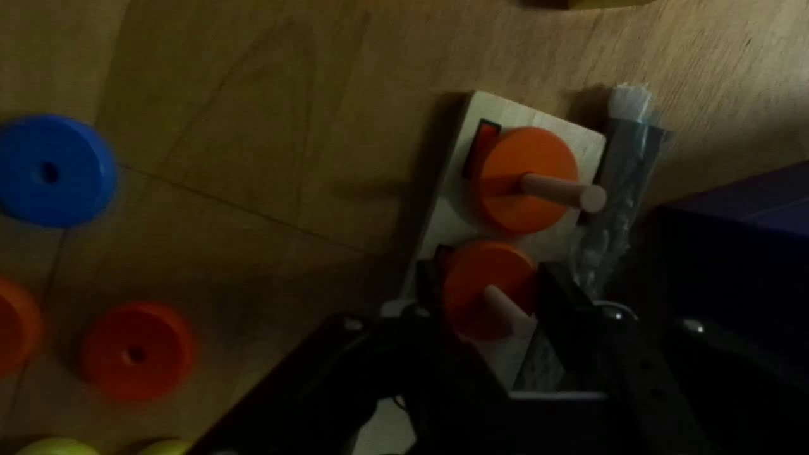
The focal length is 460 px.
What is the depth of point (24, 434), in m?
0.181
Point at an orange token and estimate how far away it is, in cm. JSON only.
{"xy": [139, 340], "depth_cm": 17.0}
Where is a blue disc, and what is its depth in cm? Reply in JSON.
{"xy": [57, 162], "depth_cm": 15.5}
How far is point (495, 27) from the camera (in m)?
0.172
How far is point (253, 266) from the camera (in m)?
0.179
